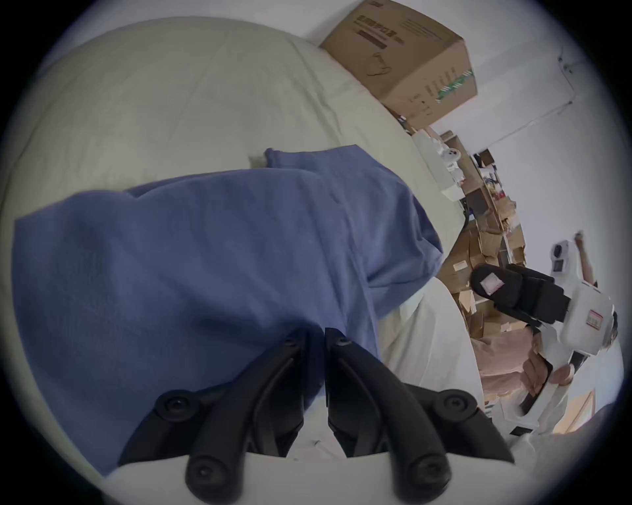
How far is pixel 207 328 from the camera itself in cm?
8.6

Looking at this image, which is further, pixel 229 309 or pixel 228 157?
pixel 228 157

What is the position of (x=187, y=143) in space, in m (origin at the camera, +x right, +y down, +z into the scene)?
(-0.106, -0.090, 0.112)

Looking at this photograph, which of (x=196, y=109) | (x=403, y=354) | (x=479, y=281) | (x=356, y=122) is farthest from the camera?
(x=356, y=122)

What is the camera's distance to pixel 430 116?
723 mm

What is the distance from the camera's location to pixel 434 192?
1.551ft

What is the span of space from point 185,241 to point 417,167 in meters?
0.56

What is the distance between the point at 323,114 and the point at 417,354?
0.36m

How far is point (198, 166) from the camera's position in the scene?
115 mm

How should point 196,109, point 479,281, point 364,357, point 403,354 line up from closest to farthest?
point 364,357
point 196,109
point 479,281
point 403,354

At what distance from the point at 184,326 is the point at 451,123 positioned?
3011mm

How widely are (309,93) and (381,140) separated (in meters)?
0.18

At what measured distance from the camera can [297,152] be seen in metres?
0.17

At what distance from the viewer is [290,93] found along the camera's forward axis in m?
0.21

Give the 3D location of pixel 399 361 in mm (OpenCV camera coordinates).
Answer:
(97, 127, 183)

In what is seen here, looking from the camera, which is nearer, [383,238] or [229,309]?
[229,309]

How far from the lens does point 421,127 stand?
825 millimetres

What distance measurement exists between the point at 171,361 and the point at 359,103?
57.7cm

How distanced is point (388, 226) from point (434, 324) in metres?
0.16

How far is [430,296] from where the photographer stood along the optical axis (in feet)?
0.85

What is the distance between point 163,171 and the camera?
97 millimetres

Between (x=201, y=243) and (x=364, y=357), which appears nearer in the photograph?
(x=364, y=357)

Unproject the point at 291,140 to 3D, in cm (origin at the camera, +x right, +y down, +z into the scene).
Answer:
(-2.7, -12.2, 17.8)
